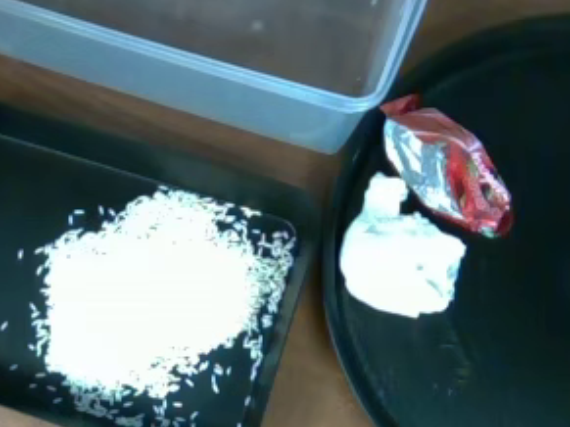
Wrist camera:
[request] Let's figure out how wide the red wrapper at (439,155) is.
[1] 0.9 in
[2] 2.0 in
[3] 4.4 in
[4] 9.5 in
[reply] 2
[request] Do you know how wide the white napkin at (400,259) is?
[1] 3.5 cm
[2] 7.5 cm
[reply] 2
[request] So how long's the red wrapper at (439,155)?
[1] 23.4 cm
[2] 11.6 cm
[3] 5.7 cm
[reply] 2
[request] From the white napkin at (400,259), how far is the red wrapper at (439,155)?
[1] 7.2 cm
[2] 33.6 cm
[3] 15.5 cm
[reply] 1
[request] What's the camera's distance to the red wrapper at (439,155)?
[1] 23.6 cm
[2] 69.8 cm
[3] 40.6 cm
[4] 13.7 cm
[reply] 3
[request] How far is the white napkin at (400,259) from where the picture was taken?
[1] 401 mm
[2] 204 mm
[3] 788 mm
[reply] 1
